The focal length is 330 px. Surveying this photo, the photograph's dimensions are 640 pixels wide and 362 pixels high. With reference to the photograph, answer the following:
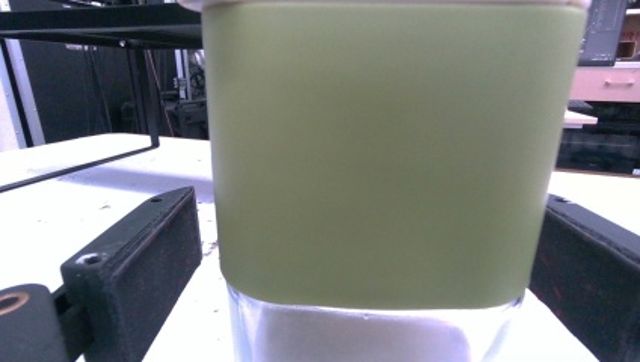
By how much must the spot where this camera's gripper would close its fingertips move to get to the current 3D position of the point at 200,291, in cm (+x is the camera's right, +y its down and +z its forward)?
(-7.1, 5.2, 5.9)

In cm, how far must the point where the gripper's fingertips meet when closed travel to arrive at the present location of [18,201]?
32.2

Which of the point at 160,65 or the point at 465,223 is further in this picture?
the point at 160,65

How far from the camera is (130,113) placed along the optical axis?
1.865 m

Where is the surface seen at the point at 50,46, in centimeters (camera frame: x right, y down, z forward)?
(-129.8, -64.9, 157.2)

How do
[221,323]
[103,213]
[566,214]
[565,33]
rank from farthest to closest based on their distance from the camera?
[103,213] > [221,323] > [566,214] > [565,33]

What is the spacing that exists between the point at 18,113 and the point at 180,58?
1061 millimetres

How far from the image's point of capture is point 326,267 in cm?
4.8

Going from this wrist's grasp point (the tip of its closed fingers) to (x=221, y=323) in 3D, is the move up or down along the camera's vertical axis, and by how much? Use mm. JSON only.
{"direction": "down", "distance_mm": 59}

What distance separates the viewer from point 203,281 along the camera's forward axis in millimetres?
179

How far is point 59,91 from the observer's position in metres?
1.629

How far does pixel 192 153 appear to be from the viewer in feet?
1.470

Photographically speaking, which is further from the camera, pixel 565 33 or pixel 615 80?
pixel 615 80

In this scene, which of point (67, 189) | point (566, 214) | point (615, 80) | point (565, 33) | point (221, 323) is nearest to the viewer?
point (565, 33)

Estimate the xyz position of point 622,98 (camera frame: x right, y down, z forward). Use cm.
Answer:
(179.3, -48.3, 192.8)

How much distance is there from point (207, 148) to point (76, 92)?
170.3 centimetres

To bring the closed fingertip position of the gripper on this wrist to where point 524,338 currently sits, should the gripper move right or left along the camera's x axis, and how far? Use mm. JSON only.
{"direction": "right", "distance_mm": 81}

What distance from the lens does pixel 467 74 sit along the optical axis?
0.038 metres

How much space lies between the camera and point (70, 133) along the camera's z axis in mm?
1700

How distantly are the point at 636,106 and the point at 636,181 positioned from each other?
250.7cm

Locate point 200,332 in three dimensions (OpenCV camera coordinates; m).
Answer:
(-0.053, 0.068, 0.145)

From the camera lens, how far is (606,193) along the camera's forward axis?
1.025 ft

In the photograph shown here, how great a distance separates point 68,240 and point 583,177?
1.585 feet

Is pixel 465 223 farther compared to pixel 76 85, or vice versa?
pixel 76 85

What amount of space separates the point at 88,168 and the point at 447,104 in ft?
1.456

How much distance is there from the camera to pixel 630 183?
342mm

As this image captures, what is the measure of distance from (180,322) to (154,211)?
0.326 feet
